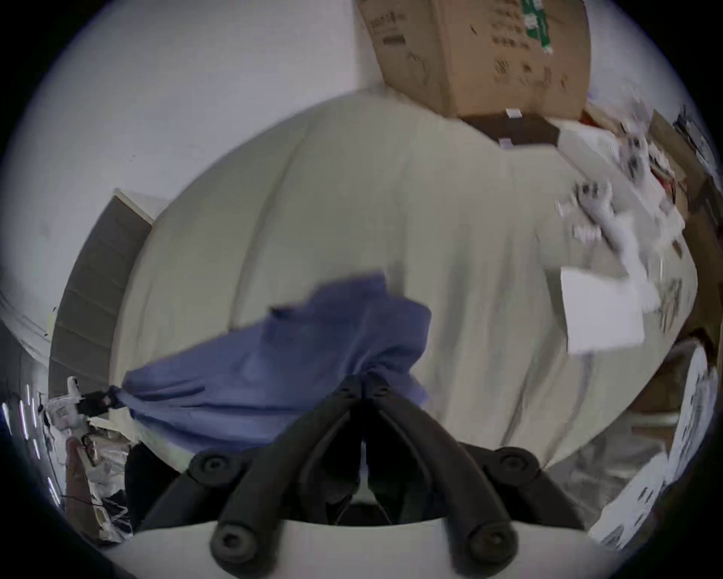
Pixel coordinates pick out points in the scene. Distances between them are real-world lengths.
Between pixel (x=531, y=329) and pixel (x=401, y=155), what's the distance?
Answer:
Straight line: 13.0 inches.
Please report the distance between the lens and pixel (x=347, y=333).
Answer:
Its depth is about 8.1 inches.
Compare the depth of pixel (x=219, y=339) and pixel (x=406, y=110). Which is farther?
Answer:
Pixel (x=406, y=110) lies farther out.
What depth would a depth sensor at the camera report for pixel (x=368, y=124)?
Answer:
Pixel (x=368, y=124) sits about 16.4 inches away.
how about pixel (x=194, y=200), is it farther than 10 inches from the camera
Answer:
Yes
In terms of depth, which comes first from the camera: pixel (x=401, y=155) or pixel (x=531, y=329)?
Answer:
That would be pixel (x=531, y=329).
